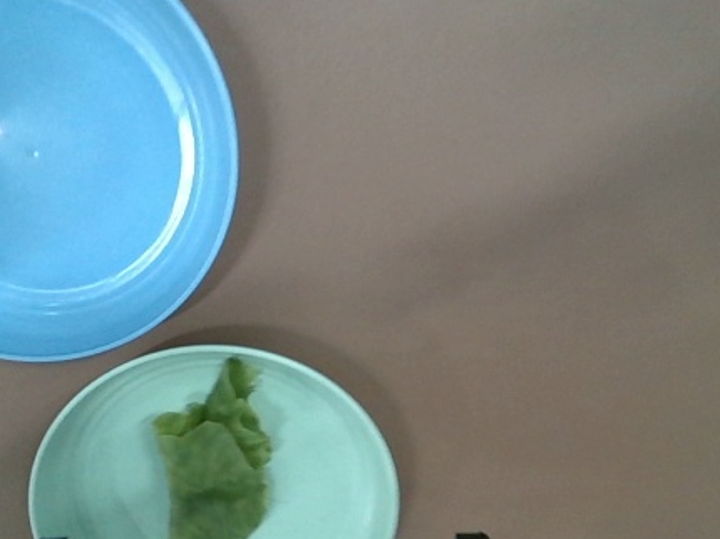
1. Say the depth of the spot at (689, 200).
35.2 cm
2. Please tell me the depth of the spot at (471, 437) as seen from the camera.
37.1 cm
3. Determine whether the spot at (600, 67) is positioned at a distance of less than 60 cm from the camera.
Yes
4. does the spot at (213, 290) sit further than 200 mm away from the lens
Yes
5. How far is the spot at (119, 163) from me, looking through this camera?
30.2 cm
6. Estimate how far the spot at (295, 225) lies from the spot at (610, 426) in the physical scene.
21.6 cm
